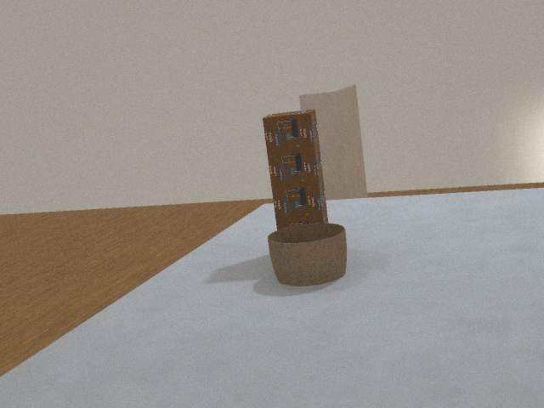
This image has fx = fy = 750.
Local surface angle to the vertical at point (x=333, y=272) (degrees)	11
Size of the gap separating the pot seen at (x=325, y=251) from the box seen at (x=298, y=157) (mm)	40
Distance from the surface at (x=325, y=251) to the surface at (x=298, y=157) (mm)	185
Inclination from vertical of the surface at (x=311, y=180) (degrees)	0
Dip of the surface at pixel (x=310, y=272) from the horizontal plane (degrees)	82
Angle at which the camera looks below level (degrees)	11
